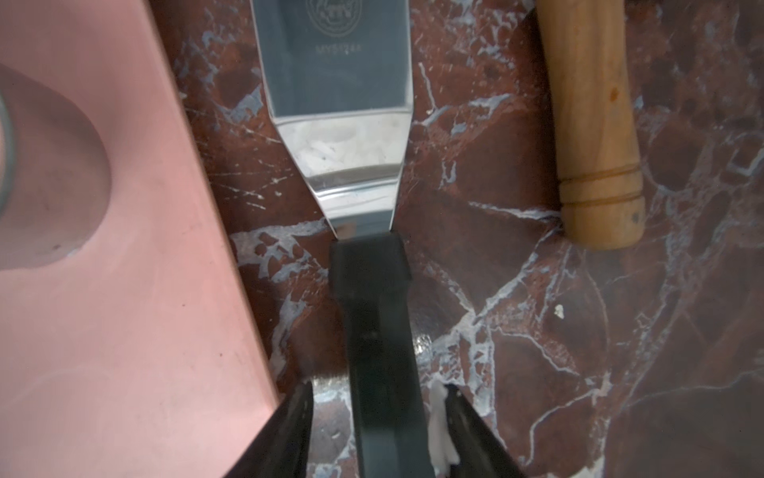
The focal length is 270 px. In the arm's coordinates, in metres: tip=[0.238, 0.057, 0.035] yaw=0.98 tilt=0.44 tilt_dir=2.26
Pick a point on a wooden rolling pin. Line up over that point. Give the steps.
Wooden rolling pin: at (591, 124)
Spot straight below the gripper: (366, 355)
Error right in the image ~ 0.090 m
Error up in the image ~ 0.095 m
Image right, in the arm's axes = (cos(yaw), sin(yaw)) = (cos(0.98), sin(0.98)) = (0.557, 0.830)
Image up, in the arm's axes = (-sin(yaw), cos(yaw)) = (-0.830, 0.557)
Move = error right * image right + error up * image up = 0.090 * (0.557, 0.830) + 0.095 * (-0.830, 0.557) = (-0.029, 0.128) m
Target = tip + move = (0.238, 0.057) + (-0.029, 0.128) = (0.209, 0.185) m
Distance to move = sqrt((-0.029)**2 + 0.128**2) = 0.131 m
Already lined up (within 0.02 m)? 0.131 >= 0.02, so no
